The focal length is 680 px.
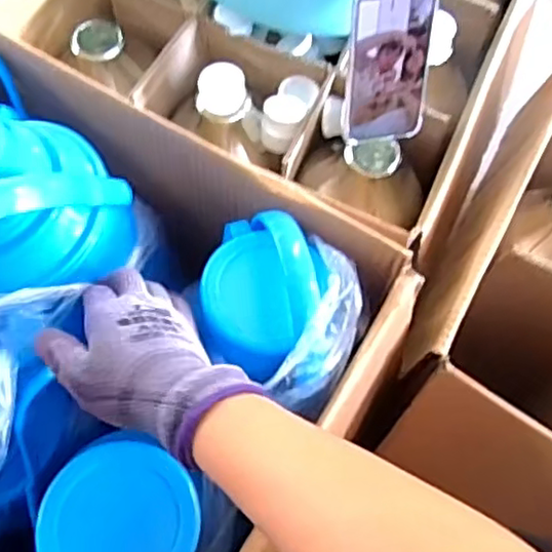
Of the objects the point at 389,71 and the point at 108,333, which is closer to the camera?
the point at 108,333

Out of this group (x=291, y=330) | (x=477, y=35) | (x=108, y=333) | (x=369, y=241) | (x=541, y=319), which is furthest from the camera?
(x=477, y=35)

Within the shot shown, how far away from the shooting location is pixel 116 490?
0.449m

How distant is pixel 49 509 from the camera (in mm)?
441

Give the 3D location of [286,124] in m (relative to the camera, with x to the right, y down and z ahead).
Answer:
(0.011, -0.147, 0.654)

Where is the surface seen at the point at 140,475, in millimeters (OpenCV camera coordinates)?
(-89, 131, 453)

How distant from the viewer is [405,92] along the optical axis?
0.618 meters

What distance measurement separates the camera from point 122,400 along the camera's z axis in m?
0.396

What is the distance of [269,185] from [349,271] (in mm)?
99

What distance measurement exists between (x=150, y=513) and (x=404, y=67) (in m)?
0.423

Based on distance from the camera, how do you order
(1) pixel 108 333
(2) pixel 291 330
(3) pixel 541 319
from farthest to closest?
1. (3) pixel 541 319
2. (2) pixel 291 330
3. (1) pixel 108 333

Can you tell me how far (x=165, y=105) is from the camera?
0.715 m

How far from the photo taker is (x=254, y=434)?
352 mm

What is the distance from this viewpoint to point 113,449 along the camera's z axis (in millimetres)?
453

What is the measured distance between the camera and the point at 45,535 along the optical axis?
0.434m

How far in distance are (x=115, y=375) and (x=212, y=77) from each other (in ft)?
1.164

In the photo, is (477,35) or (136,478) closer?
(136,478)

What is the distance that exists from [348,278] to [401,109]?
0.229m

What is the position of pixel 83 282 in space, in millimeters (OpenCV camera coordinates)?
(-144, 5, 509)

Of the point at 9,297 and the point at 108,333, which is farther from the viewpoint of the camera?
the point at 9,297

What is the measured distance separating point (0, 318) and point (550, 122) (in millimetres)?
542

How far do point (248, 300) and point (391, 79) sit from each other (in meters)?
0.256

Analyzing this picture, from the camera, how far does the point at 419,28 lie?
22.90 inches
